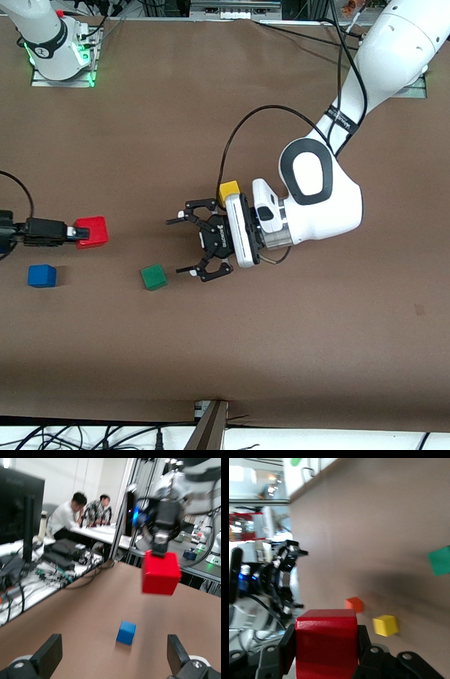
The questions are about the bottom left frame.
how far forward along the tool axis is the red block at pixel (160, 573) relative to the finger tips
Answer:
19.0 centimetres
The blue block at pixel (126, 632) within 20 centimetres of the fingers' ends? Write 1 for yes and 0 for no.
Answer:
0
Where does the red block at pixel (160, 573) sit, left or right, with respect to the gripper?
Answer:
right
